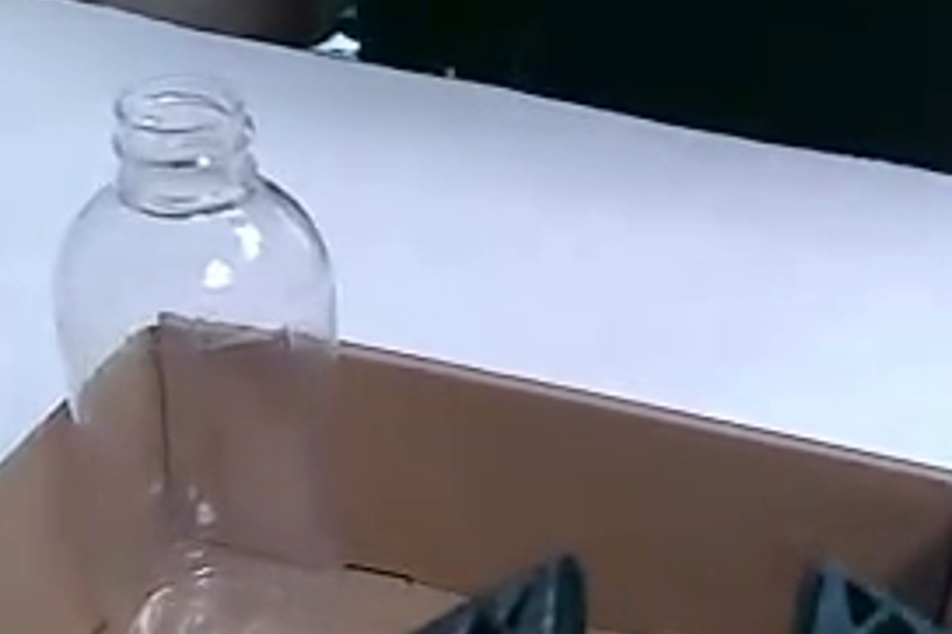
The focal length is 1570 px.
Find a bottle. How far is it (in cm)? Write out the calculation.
Position in the image: (197, 271)
Edges: (71, 401), (330, 401)
Apparent size = 330 − 71 = 259 px
True size ≈ 4.4 cm
Depth = focal length × true size ÷ apparent size = 1570 × 4.4 ÷ 259 = 26.7 cm
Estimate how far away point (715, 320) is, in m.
0.460
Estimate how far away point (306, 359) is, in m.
0.279
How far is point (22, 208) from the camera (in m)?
0.461
